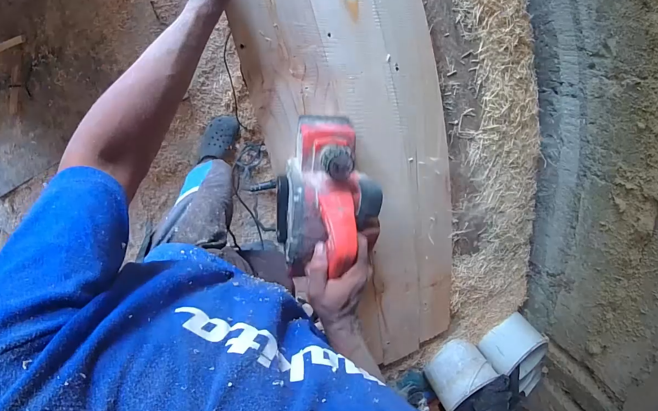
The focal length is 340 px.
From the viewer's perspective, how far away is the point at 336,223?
1.347 ft

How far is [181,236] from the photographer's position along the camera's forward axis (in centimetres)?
58.6

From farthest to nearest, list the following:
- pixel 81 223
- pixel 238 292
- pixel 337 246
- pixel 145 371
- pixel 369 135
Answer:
pixel 369 135
pixel 337 246
pixel 238 292
pixel 81 223
pixel 145 371

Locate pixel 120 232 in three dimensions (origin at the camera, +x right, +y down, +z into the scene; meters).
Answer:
(-0.166, 0.027, 0.235)

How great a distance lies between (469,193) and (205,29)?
0.582 m

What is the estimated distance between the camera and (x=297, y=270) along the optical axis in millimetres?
517

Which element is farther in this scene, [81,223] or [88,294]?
[81,223]

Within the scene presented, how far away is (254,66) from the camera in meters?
0.427

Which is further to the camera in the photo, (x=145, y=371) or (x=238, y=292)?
(x=238, y=292)

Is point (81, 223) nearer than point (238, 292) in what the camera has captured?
Yes

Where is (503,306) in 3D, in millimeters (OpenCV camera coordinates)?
(529, 315, 884)

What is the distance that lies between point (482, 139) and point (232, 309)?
564 millimetres

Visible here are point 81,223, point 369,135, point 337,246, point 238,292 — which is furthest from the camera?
point 369,135

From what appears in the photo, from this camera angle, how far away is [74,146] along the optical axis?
0.750 feet

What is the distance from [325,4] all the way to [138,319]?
0.445 metres

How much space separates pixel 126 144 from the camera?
26.7cm

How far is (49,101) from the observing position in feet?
3.111

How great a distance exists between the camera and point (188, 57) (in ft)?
1.045

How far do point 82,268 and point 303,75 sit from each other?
1.246ft

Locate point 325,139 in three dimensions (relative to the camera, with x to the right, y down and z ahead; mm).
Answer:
(-4, -90, 453)

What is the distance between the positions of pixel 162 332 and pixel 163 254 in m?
0.354

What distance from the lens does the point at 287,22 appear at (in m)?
0.413

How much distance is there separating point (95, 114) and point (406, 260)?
1.909 feet
